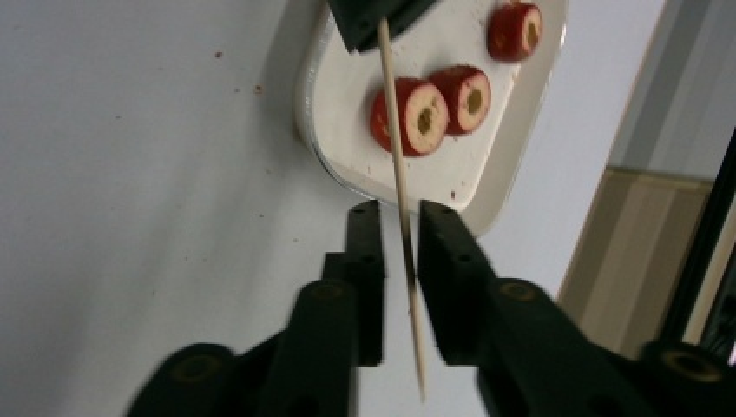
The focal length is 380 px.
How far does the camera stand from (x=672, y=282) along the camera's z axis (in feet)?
3.901

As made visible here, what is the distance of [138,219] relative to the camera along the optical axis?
0.339 feet

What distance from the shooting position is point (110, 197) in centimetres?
9.7

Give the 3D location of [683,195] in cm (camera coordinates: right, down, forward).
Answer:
(101.2, -4.0, 120.0)

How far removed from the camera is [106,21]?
88 mm

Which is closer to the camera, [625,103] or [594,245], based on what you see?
[625,103]

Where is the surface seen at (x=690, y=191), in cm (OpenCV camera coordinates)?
(102.6, -5.1, 119.1)

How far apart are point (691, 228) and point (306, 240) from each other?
1.467m

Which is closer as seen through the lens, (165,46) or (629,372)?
(629,372)

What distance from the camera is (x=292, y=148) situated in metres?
0.132

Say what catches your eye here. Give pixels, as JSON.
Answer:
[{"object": "skewer", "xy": [394, 131]}]

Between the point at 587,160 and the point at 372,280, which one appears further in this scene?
the point at 587,160

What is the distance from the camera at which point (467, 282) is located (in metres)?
0.074

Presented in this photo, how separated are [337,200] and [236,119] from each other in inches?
2.07

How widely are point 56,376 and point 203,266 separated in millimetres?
45

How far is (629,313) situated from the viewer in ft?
4.088

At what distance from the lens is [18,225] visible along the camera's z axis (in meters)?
0.086

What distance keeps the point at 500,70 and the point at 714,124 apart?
1433 millimetres
